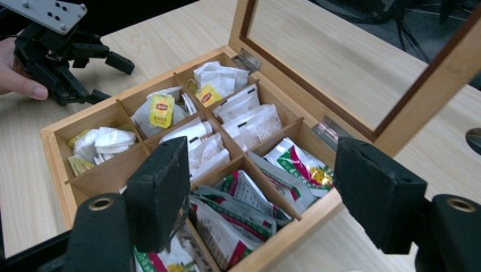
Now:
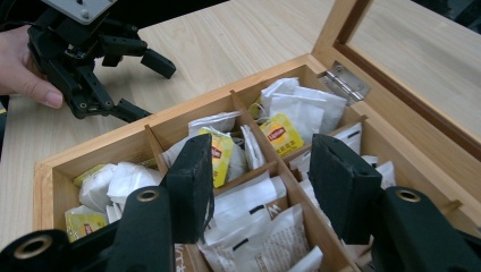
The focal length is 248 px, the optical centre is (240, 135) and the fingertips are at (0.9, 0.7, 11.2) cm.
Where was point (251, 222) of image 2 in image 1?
[191, 148]
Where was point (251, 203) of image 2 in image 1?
[190, 136]
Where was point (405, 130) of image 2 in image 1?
[279, 85]
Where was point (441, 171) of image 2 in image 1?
[297, 104]
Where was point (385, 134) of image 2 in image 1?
[269, 88]
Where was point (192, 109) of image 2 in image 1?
[148, 86]
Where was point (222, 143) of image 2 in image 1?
[167, 100]
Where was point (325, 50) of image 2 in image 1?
[235, 42]
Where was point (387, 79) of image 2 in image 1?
[269, 56]
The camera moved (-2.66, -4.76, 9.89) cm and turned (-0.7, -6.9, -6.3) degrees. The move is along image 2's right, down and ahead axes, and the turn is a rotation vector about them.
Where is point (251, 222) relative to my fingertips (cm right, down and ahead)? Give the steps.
In image 1: (191, 148)
Lens distortion: small
Without the rotation = (191, 148) rotated by (0.7, 6.9, 6.3) degrees = (220, 141)
Disparity in y = 141 - 222 = -81 px
Pixels from centre = 141 - 135 = 6 px
Depth = (focal length * move down - pixels from centre * move ahead) / disparity = (248 * (-4.76) - 6 * 9.89) / (-81) = (-1180.48 - 59.34) / (-81) = -1239.82 / (-81) = 15.3 cm
Right of the camera = (x - centre x) * depth / focal length = (251 - 240) * 15.3 / 248 = 0.7 cm
Down from the camera = (y - centre y) * depth / focal length = (222 - 135) * 15.3 / 248 = 5.4 cm
Offset = (right, down, depth) - fingertips = (0.7, 5.4, 15.3) - (0.9, 0.7, 11.2) = (-0.2, 4.7, 4.1) cm
Between the fingers? no
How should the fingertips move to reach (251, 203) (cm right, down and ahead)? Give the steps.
In image 1: (190, 136)
Lens distortion: small
Without the rotation = (190, 136) rotated by (0.7, 6.9, 6.3) degrees = (221, 129)
Disparity in y = 129 - 203 = -74 px
Pixels from centre = 129 - 135 = -6 px
Depth = (focal length * move down - pixels from centre * move ahead) / disparity = (248 * (-4.76) - (-6) * 9.89) / (-74) = (-1180.48 - (-59.34)) / (-74) = -1121.14 / (-74) = 15.2 cm
Right of the camera = (x - centre x) * depth / focal length = (251 - 240) * 15.2 / 248 = 0.7 cm
Down from the camera = (y - centre y) * depth / focal length = (203 - 135) * 15.2 / 248 = 4.2 cm
Offset = (right, down, depth) - fingertips = (0.7, 4.2, 15.2) - (0.9, 0.7, 11.2) = (-0.2, 3.5, 4.0) cm
Between the fingers? no
